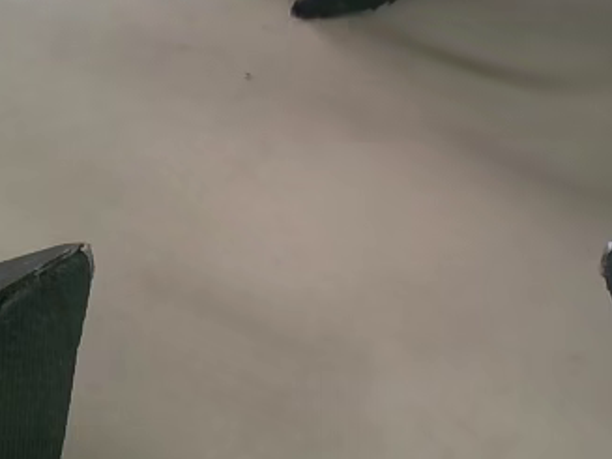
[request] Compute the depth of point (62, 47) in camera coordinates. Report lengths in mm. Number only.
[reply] 200
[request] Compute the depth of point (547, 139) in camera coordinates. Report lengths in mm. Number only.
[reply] 218
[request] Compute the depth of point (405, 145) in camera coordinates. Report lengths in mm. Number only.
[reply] 208
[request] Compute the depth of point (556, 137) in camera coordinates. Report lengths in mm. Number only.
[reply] 219
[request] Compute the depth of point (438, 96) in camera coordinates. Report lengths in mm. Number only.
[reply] 217
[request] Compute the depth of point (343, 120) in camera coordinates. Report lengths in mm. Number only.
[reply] 208
